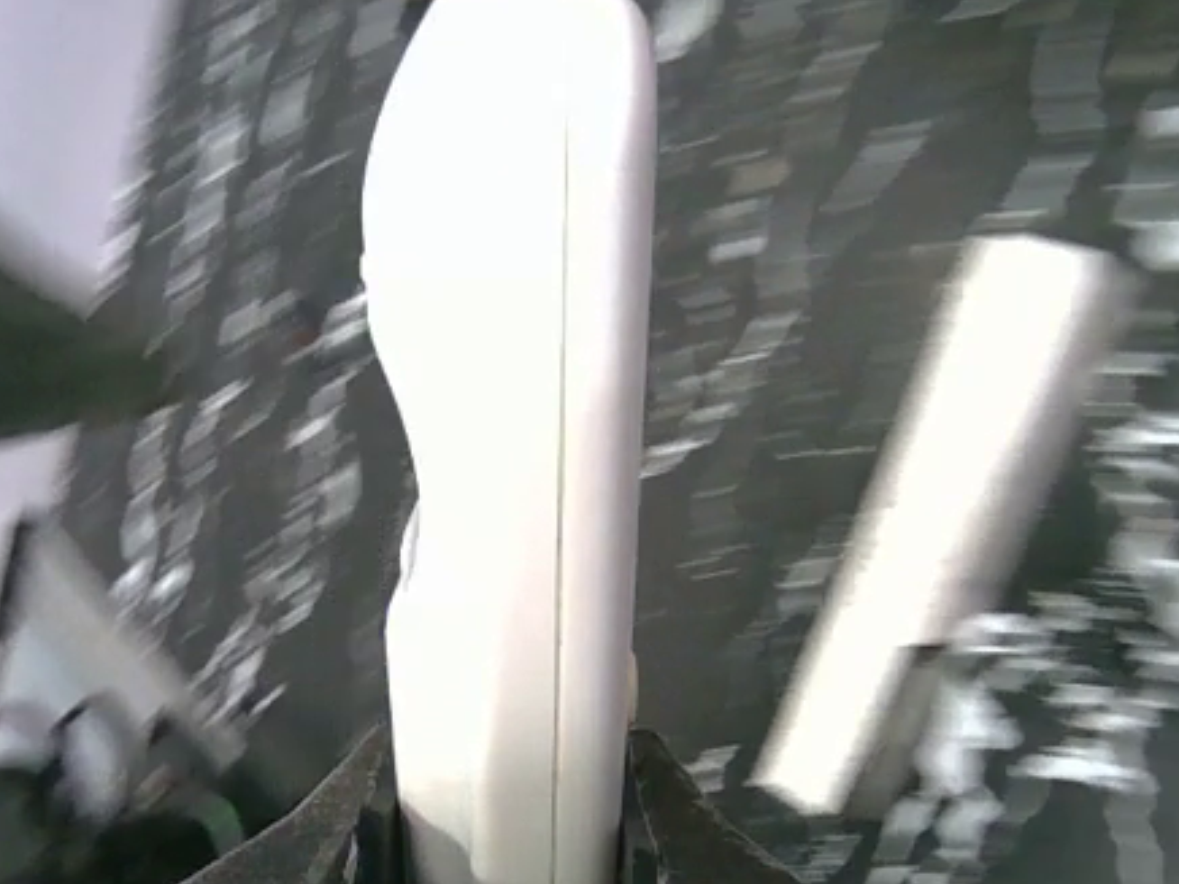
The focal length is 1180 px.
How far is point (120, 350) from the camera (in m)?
0.243
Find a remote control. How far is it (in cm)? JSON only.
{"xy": [512, 131], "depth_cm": 8.4}
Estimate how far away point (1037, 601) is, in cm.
30.0
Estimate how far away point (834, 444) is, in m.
0.342
